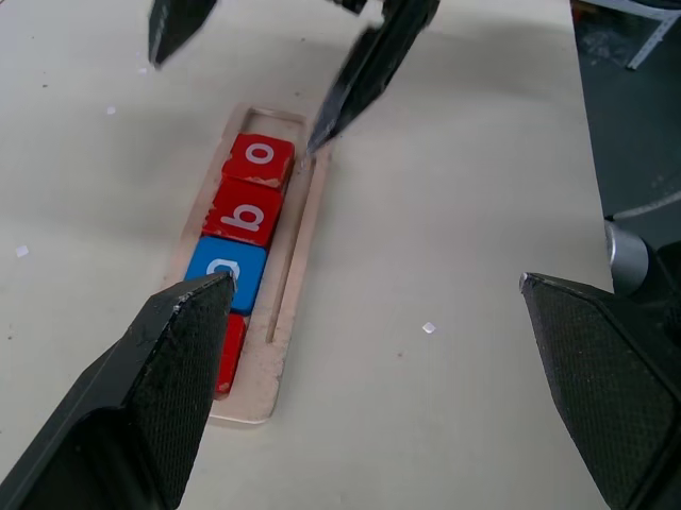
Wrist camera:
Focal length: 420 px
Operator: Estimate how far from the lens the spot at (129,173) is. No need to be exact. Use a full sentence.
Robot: The distance from the camera to the spot at (129,173) is 20 cm.
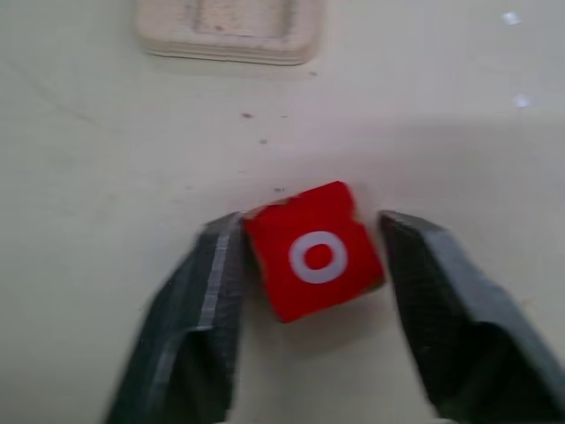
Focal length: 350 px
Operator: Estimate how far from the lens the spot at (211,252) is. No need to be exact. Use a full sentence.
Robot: The distance from the camera to the spot at (211,252) is 8 cm.
